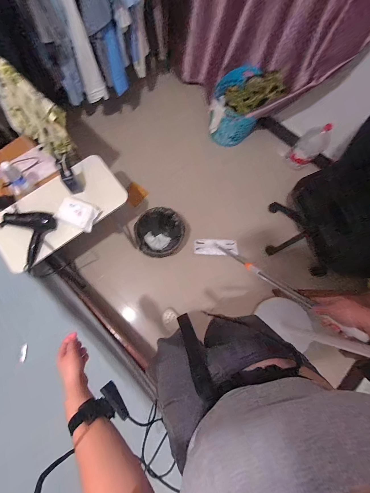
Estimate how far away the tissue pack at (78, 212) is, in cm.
94.9
